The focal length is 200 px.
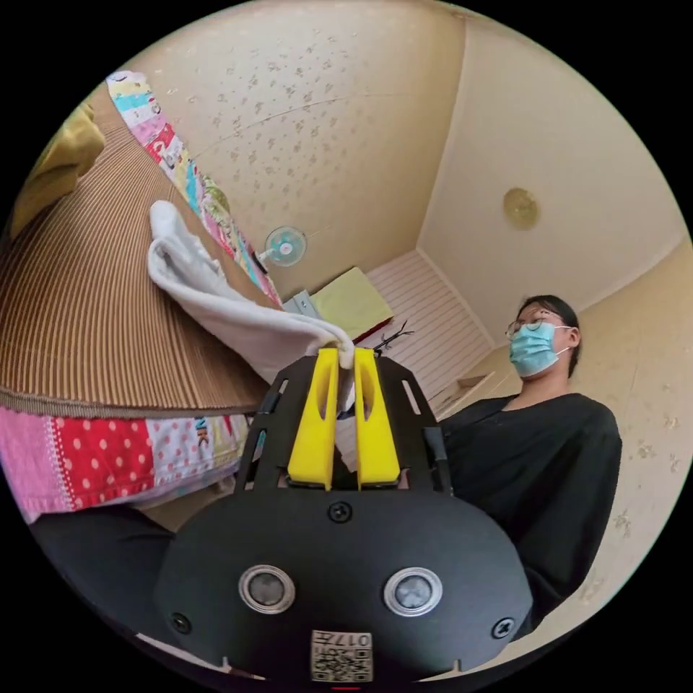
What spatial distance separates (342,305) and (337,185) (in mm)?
1687

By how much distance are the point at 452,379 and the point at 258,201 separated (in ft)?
11.635

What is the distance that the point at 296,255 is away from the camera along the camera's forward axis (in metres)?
1.844

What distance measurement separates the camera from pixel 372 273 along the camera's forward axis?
3.520 metres

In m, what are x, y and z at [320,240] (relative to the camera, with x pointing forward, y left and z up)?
(2.325, 0.385, 1.438)

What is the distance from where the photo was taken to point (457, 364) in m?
3.169

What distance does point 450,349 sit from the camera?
3218 millimetres

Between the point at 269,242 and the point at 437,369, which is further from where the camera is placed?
the point at 437,369

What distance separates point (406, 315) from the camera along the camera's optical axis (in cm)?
335.9

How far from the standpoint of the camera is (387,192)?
204.0 centimetres

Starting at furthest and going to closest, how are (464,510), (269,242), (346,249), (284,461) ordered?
(346,249) → (269,242) → (284,461) → (464,510)

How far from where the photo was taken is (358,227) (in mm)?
2428

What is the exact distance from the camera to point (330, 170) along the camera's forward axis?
1483 mm

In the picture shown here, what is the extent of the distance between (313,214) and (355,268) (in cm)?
134.2

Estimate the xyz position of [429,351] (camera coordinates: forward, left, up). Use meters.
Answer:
(3.239, -1.292, 0.038)

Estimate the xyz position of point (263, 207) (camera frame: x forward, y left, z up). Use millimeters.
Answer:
(1505, 823, 1364)

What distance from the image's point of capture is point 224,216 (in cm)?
105.8

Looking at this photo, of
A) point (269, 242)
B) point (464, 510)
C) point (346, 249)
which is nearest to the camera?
point (464, 510)

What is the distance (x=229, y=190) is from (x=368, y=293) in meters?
2.331

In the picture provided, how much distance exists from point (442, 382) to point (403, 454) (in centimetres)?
345.4

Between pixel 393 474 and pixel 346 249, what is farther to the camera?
pixel 346 249

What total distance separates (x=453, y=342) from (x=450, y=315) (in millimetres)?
481

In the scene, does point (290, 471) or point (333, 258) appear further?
point (333, 258)
